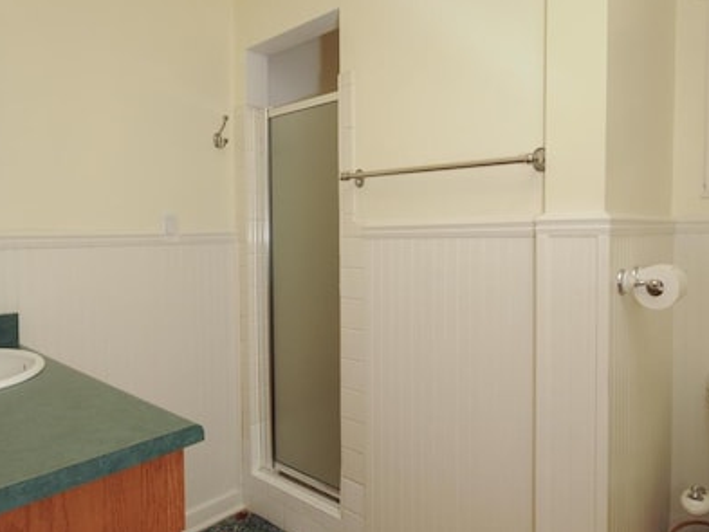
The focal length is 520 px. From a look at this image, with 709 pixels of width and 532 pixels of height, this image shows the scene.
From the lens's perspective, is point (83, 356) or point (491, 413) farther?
point (83, 356)

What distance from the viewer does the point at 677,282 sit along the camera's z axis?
56.2 inches

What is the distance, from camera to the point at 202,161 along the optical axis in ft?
7.40

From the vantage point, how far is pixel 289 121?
230cm

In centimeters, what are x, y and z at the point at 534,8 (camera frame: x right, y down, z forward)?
(50, -72, 147)

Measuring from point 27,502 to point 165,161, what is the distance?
160 centimetres

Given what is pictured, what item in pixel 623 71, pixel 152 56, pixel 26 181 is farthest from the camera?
pixel 152 56

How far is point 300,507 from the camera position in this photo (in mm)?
2192

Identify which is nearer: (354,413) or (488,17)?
(488,17)

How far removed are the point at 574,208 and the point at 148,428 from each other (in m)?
1.16

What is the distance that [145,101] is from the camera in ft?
6.65

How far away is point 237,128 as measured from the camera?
2.35m

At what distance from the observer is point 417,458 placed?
69.7 inches

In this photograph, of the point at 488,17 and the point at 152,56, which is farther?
the point at 152,56

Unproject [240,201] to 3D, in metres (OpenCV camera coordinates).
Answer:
(-0.54, -0.30, 2.36)

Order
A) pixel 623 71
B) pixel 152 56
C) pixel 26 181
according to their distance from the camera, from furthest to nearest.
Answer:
pixel 152 56 > pixel 26 181 > pixel 623 71

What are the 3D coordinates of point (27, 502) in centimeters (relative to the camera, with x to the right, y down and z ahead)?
(-50, 36, 77)

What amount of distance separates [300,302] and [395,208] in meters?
0.74

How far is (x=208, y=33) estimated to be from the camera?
2.24 meters

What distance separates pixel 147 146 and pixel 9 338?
0.88 m

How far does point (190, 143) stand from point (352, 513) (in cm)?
164

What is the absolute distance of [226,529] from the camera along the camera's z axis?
2273mm

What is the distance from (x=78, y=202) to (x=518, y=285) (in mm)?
1553
